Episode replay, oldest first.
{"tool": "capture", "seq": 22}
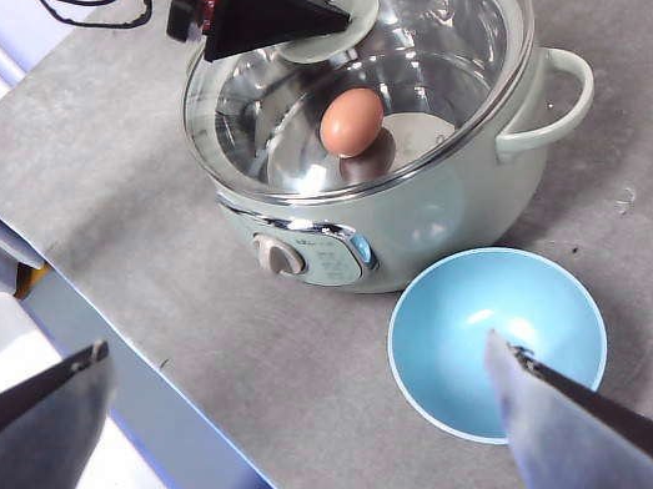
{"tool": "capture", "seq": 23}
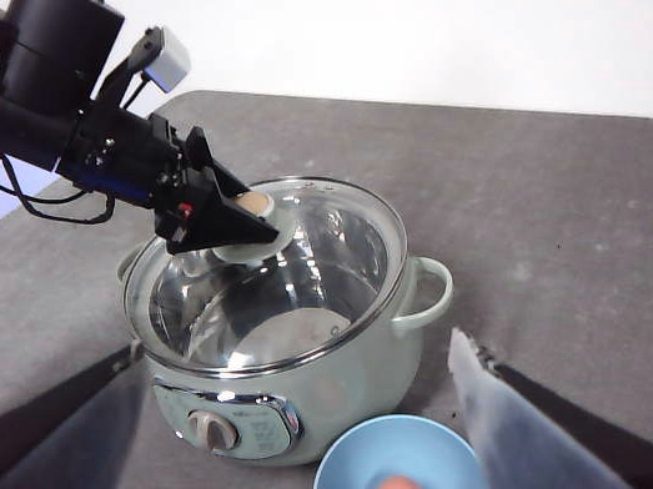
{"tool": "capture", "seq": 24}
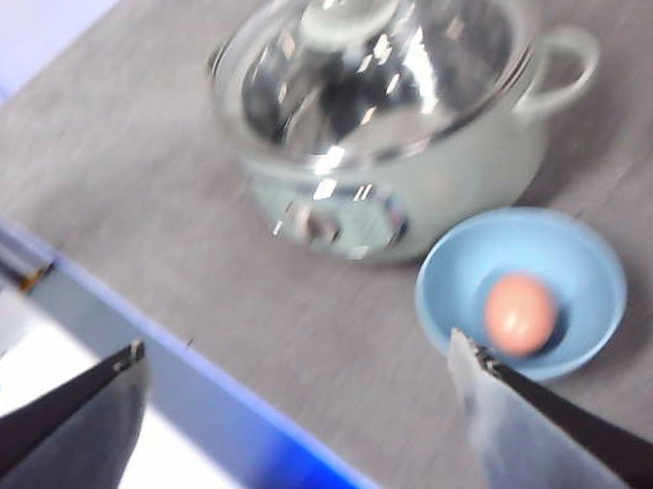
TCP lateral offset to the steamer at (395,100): Right by 8 cm
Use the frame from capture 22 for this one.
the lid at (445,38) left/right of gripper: Right
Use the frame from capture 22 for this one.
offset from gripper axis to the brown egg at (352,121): Right by 4 cm, up by 1 cm
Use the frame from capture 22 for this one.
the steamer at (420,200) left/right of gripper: Right
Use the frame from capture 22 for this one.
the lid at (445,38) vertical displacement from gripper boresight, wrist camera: Up by 7 cm
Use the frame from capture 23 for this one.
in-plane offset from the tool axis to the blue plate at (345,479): Right by 3 cm, down by 24 cm
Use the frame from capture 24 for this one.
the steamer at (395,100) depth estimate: 50 cm
